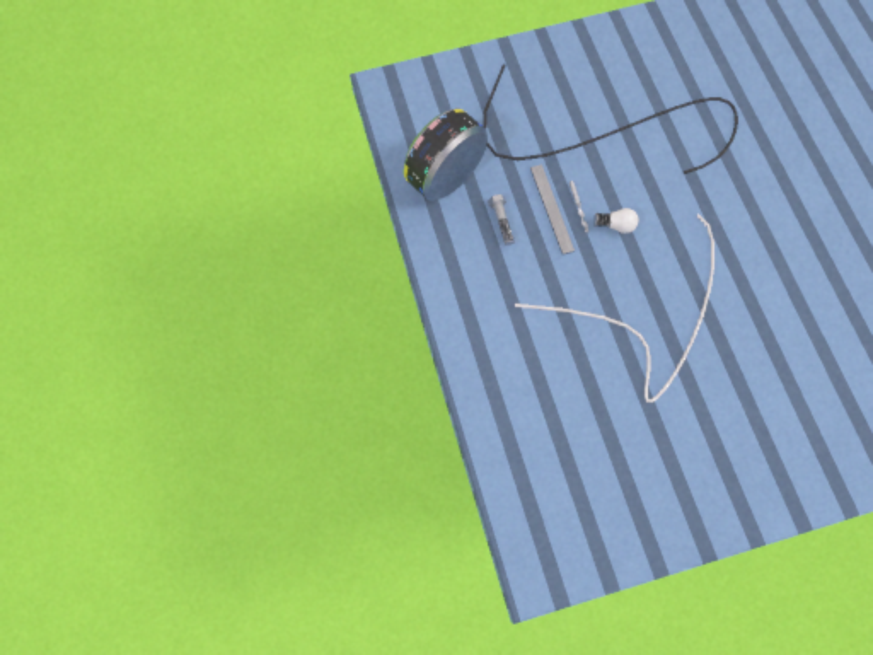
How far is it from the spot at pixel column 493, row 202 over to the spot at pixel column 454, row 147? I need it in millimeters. 79 millimeters
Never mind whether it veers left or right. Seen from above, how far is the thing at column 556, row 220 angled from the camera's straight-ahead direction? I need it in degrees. 14 deg
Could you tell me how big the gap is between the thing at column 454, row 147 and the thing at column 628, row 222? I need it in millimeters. 123 millimeters
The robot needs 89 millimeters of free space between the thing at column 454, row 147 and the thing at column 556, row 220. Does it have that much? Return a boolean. False
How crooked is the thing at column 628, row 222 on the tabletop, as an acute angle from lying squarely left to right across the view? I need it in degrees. 2 deg
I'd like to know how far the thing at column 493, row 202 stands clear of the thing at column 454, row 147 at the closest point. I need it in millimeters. 32 millimeters
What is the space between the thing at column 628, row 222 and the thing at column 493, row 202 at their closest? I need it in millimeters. 79 millimeters
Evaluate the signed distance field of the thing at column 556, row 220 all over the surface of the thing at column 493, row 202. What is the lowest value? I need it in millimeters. 36 millimeters
